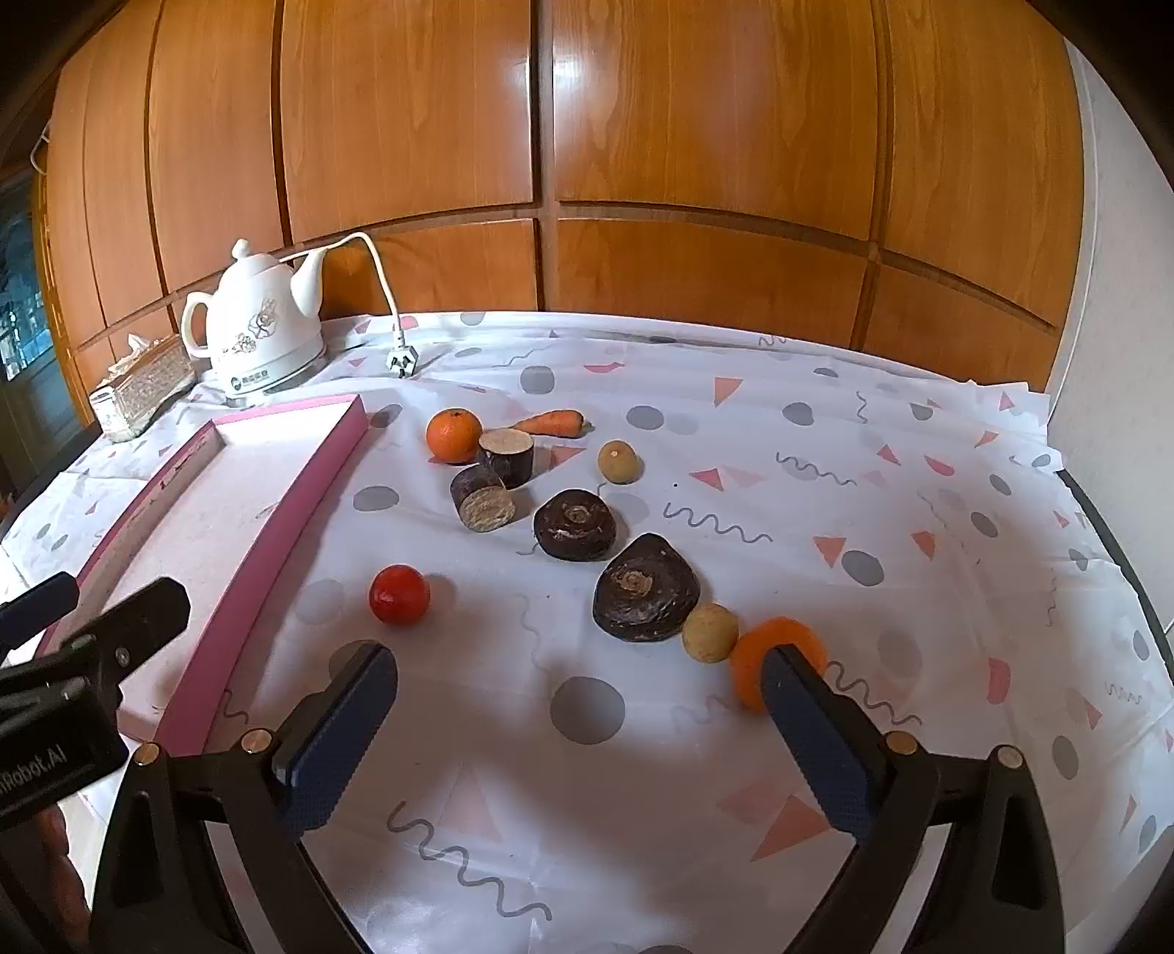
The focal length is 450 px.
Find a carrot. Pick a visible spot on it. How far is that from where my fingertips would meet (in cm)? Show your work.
Where the fingertips would meet: pixel (580, 636), depth ~ 12.9 cm
Carrot: pixel (556, 422), depth ~ 32.9 cm
Forward = object depth - fingertip depth = 32.9 - 12.9 = 20.0 cm
Right of the fingertips ~ -1.6 cm
Down from the fingertips ~ -10.2 cm
Straight-line distance = sqrt(forward**2 + right**2 + down**2) = sqrt(20.0**2 + (-1.6)**2 + (-10.2)**2) = 22.5 cm
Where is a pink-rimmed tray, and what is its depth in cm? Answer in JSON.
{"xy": [218, 521], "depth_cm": 25.5}
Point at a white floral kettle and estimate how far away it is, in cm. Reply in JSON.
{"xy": [263, 310], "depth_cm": 37.6}
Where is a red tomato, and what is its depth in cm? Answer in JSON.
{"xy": [401, 594], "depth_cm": 19.2}
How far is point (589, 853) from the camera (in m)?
0.12
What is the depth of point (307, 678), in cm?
17.3
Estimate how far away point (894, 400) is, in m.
0.34
